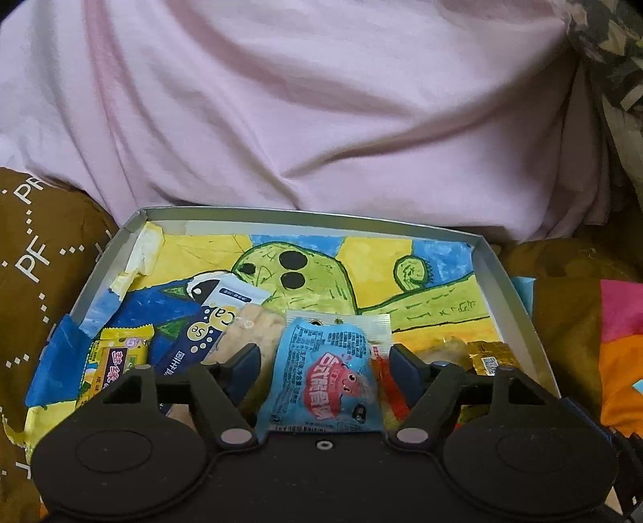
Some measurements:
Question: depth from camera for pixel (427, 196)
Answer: Roughly 27.0 cm

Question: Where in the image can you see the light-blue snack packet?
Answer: (322, 378)

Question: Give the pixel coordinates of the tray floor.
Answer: (382, 262)

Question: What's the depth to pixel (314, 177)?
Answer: Roughly 25.9 cm

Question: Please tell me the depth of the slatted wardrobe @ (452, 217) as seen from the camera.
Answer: No slatted wardrobe in this image

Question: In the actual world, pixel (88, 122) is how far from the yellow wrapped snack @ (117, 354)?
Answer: Roughly 21.7 cm

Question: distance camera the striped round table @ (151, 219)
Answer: Striped round table not visible

